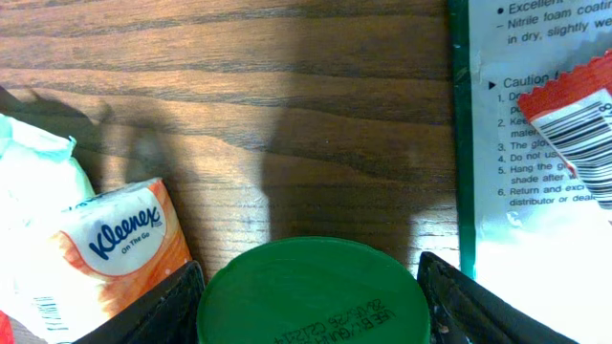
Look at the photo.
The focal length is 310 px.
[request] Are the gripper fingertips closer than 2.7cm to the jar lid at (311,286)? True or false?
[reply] True
